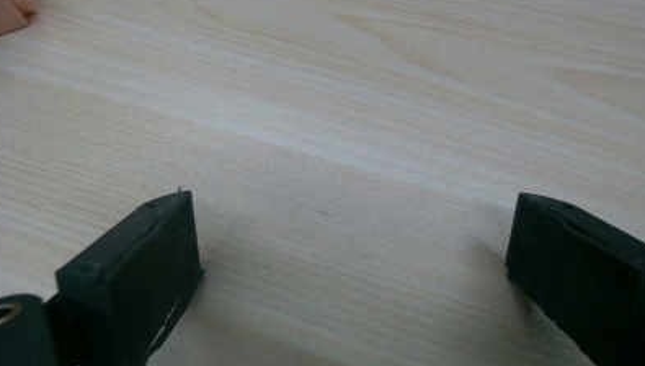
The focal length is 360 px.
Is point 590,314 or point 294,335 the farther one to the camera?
point 294,335

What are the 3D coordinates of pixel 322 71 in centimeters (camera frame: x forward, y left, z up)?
(13.6, 0.0, 4.3)

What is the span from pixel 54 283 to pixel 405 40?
146 mm

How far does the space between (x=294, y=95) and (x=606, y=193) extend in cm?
10.8

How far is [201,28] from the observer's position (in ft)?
0.484

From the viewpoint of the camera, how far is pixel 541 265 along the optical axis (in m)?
0.076

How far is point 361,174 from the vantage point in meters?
0.115

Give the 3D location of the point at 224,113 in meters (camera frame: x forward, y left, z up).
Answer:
(0.127, 0.035, 0.025)

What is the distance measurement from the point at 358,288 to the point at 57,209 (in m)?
0.094

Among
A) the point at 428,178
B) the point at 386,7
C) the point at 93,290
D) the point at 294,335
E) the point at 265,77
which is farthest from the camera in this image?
the point at 386,7

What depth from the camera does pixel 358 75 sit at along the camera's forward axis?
0.135 m

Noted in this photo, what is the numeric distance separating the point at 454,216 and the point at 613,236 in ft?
0.149

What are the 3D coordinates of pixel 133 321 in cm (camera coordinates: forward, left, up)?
(6.1, 3.3, -2.4)

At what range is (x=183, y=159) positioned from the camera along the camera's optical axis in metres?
0.117

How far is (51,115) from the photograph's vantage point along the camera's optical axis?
126mm

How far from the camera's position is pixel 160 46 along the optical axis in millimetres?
143

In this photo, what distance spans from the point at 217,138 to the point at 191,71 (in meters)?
0.035

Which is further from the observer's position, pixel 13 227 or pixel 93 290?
pixel 13 227

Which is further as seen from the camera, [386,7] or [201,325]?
[386,7]

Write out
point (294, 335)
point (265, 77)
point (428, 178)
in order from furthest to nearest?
point (265, 77)
point (428, 178)
point (294, 335)

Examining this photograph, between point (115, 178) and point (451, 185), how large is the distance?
10.8cm

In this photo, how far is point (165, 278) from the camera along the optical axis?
0.071 meters

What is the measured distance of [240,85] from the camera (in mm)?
133
